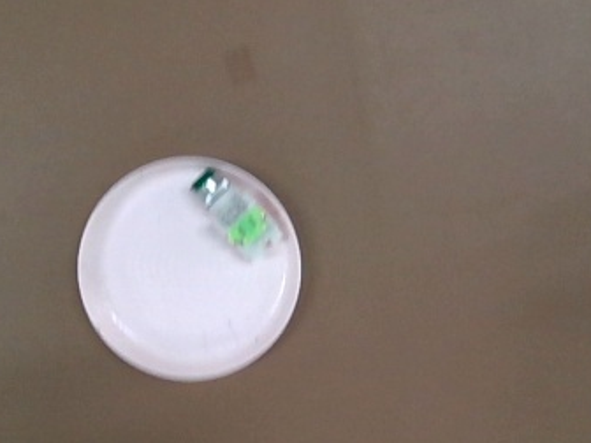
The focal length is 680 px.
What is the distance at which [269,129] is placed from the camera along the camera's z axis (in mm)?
585

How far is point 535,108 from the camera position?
0.597m

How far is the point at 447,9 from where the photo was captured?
0.588m

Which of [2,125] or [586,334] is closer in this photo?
[2,125]

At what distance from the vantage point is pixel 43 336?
0.583 m

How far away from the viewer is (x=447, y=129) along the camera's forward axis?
594 millimetres

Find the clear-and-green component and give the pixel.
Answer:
(233,210)

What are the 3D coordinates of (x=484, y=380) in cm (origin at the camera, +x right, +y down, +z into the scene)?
(17.0, 14.3, 60.7)

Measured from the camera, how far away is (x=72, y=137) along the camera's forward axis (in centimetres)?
57.6

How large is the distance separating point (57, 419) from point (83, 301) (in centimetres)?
10.6

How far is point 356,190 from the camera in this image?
59.2 centimetres

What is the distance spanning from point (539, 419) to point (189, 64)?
1.452 ft

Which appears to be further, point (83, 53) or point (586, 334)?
point (586, 334)

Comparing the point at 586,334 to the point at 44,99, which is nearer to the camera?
the point at 44,99

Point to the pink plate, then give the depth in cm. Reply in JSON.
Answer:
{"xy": [153, 319], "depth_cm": 58.6}

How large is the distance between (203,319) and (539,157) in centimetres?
32.7

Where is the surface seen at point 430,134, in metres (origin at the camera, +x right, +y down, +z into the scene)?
(0.117, -0.076, 0.593)

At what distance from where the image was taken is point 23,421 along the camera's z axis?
23.08 inches

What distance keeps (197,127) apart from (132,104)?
57mm
